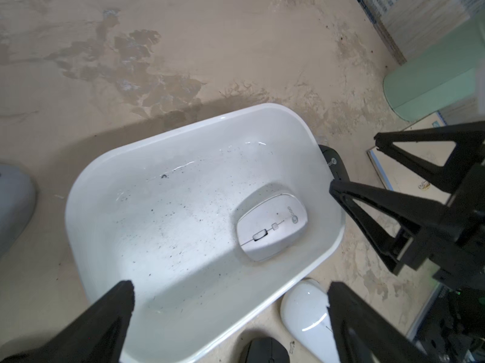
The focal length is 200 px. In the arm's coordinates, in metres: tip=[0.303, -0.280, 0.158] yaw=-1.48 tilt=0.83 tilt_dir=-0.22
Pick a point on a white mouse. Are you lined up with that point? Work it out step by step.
White mouse: at (273, 223)
Spot straight below the gripper: (192, 266)
Gap right in the picture ≈ 0.084 m
Gap up in the picture ≈ 0.042 m
Picture right, in the arm's axes = (cos(yaw), sin(yaw)) = (cos(-1.48), sin(-1.48)) = (0.091, -0.996)
Picture up, in the arm's axes = (-sin(yaw), cos(yaw)) = (0.996, 0.091)
Move = gap right × picture right + gap up × picture up = 0.084 × (0.091, -0.996) + 0.042 × (0.996, 0.091) = (0.049, -0.080) m
Target = tip + move = (0.303, -0.280) + (0.049, -0.080) = (0.352, -0.360) m
Distance to move = √(0.049² + (-0.080)²) = 0.094 m
Lined up (within 0.02 m)? 0.094 ≥ 0.02, so no
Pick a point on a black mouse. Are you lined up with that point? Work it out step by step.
Black mouse: at (263, 351)
Spot straight below the gripper: (192, 266)
Gap right in the picture ≈ 0.079 m
Gap up in the picture ≈ -0.080 m
Picture right, in the arm's axes = (cos(yaw), sin(yaw)) = (cos(-1.48), sin(-1.48)) = (0.091, -0.996)
Picture up, in the arm's axes = (-sin(yaw), cos(yaw)) = (0.996, 0.091)
Move = gap right × picture right + gap up × picture up = 0.079 × (0.091, -0.996) + (-0.080) × (0.996, 0.091) = (-0.072, -0.086) m
Target = tip + move = (0.303, -0.280) + (-0.072, -0.086) = (0.231, -0.366) m
Distance to move = √((-0.072)² + (-0.086)²) = 0.112 m
Lined up (within 0.02 m)? 0.112 ≥ 0.02, so no
